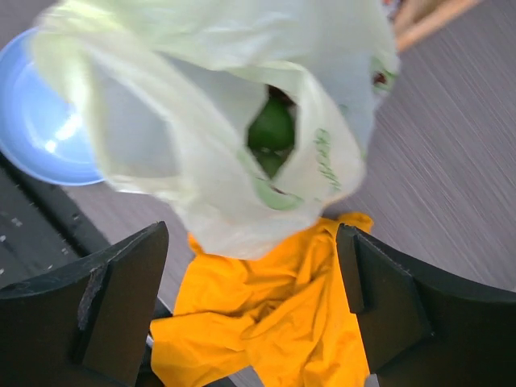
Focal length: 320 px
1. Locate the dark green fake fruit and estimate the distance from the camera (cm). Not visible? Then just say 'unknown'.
column 271, row 129, 37.0 cm
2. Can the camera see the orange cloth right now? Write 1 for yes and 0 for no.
1
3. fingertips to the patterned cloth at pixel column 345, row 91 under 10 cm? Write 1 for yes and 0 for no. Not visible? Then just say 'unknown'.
unknown
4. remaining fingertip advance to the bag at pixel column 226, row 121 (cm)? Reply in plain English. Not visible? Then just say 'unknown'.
5.5 cm.
